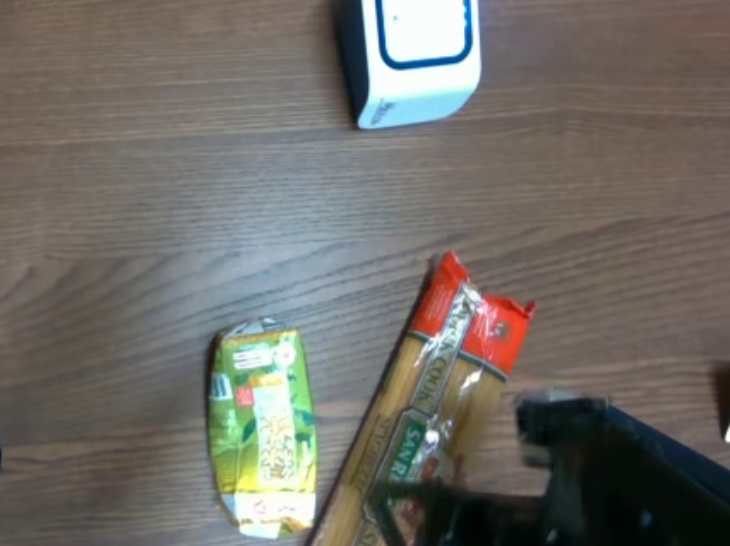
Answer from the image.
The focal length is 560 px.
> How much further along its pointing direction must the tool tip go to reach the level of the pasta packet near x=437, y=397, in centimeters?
24 cm
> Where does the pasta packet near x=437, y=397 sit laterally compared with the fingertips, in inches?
4 in right
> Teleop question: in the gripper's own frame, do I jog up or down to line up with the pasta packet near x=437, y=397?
down
